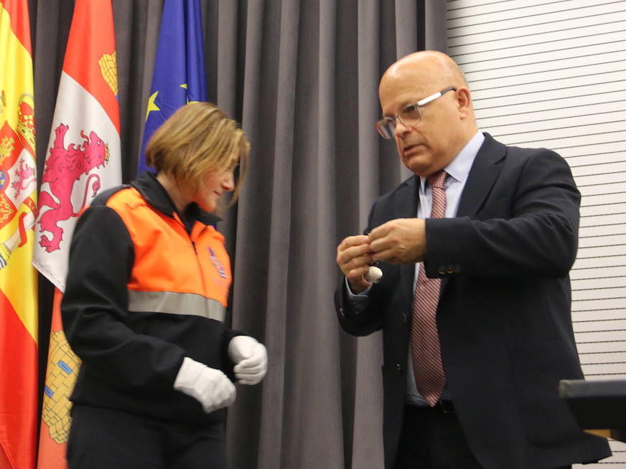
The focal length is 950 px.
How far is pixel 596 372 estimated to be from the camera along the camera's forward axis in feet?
10.2

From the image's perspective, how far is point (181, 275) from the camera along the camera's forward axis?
173 centimetres

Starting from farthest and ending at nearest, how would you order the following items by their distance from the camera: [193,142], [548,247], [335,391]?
[335,391] → [193,142] → [548,247]

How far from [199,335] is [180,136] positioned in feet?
1.26

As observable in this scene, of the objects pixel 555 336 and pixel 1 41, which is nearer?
pixel 555 336

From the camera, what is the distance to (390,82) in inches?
70.3

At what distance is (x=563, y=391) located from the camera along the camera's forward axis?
0.75m

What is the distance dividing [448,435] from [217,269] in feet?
2.01

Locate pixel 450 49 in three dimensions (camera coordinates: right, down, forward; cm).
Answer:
(51, -69, 352)

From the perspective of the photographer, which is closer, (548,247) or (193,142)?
(548,247)

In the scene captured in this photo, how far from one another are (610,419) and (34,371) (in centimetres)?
285

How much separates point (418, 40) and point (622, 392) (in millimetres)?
2857

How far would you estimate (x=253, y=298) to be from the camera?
11.3 ft

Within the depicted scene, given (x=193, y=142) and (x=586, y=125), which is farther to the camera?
(x=586, y=125)

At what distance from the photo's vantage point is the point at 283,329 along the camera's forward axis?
10.8ft

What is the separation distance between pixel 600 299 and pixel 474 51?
1.03 metres

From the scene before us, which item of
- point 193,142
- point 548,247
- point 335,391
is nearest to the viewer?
point 548,247

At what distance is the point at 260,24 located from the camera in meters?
3.64

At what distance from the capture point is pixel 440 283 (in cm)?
156

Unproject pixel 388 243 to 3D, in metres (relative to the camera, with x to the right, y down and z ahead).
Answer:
(0.11, 0.01, 1.42)

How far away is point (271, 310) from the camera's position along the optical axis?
330 centimetres

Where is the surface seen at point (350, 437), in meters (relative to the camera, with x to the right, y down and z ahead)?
(0.13, 0.70, 3.25)

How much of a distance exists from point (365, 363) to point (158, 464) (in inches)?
62.7
